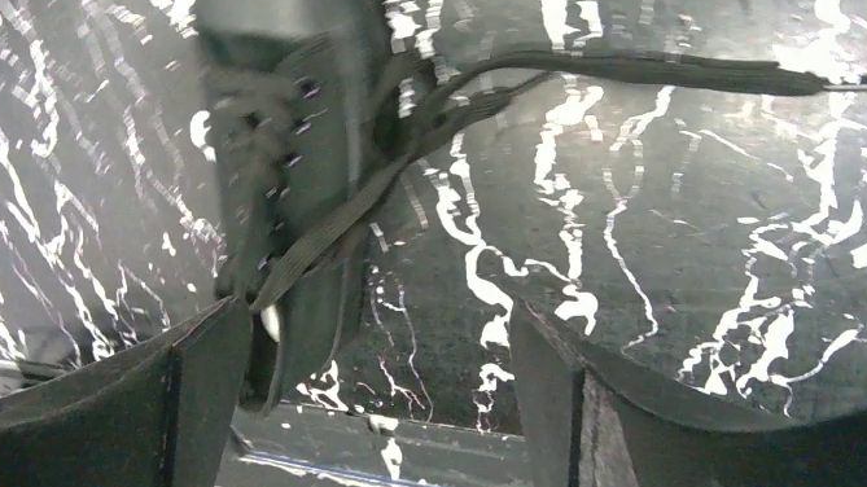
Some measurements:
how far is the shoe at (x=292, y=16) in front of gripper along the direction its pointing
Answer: 124 mm.
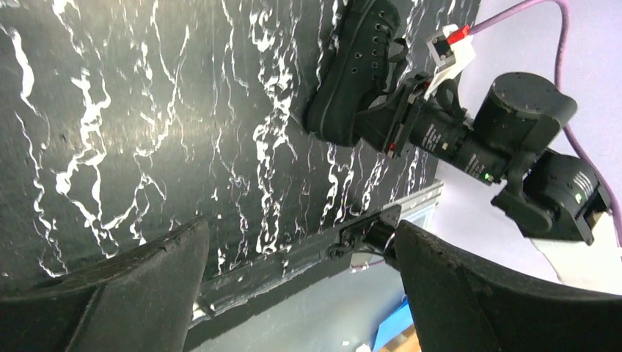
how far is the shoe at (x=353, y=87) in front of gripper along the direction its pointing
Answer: 287 mm.
